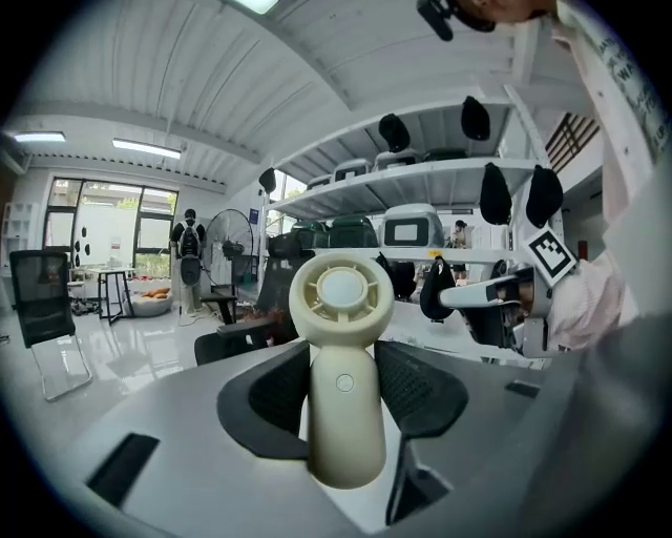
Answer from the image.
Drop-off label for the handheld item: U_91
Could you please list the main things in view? In view are a cream handheld fan held by black gripper fingers, a large standing fan, white shelves with cases on them, a black mesh chair and windows.
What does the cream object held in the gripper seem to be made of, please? Smooth plastic
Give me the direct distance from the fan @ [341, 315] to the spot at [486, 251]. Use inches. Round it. 29 inches
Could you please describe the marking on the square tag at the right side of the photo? It has a black and white blocky pattern, like a printed square code, with a white border.
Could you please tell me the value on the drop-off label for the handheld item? The drop-off label for the handheld item reads U_91.
